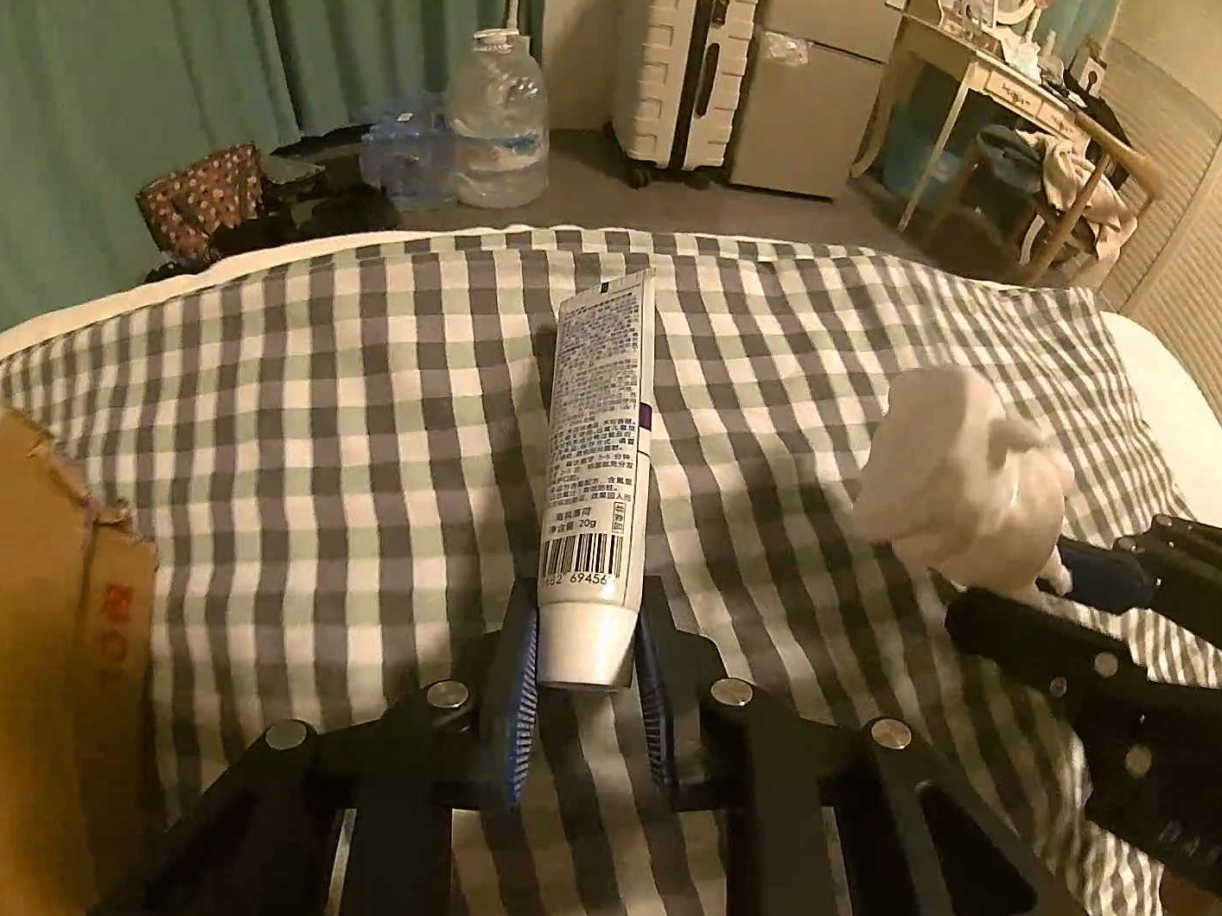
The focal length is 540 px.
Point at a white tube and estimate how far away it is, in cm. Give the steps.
Location: (602, 376)
Endpoints: (548, 474), (649, 482)
Size in pixels = sqrt((649 - 548)^2 + (482 - 474)^2) = 101 px
Real size: about 2.3 cm
Depth = focal length * real size / size in pixels = 540 * 2.3 / 101 = 12.3 cm
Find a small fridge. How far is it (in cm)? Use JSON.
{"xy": [809, 91], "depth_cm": 102.6}
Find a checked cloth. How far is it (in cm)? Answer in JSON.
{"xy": [324, 438], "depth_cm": 15.3}
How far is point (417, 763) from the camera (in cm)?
6.3
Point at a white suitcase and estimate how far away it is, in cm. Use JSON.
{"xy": [684, 24], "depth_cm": 88.8}
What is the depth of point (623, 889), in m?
0.102
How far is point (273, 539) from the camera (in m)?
0.138
